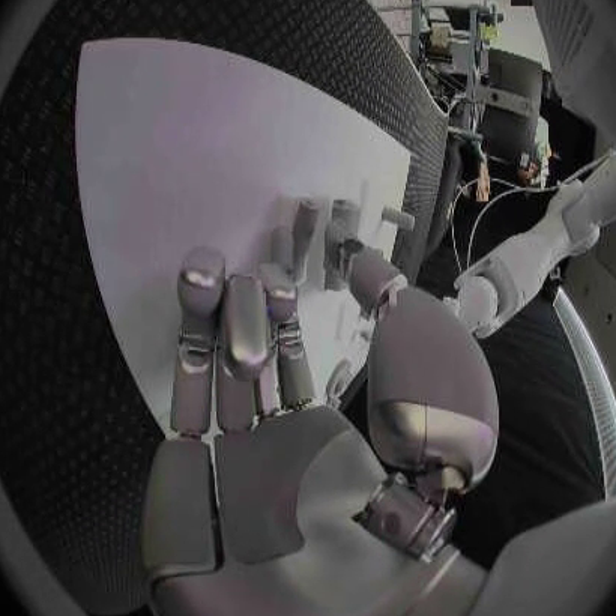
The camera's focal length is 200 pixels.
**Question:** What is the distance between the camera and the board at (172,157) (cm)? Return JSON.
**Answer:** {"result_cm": 7}

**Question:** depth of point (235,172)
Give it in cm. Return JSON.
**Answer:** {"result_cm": 10}

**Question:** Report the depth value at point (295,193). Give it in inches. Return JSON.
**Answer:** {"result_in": 5}

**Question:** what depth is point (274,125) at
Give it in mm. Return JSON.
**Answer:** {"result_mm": 105}

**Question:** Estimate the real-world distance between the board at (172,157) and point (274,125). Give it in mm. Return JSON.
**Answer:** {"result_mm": 64}

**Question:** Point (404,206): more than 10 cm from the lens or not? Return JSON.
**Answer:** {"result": true}

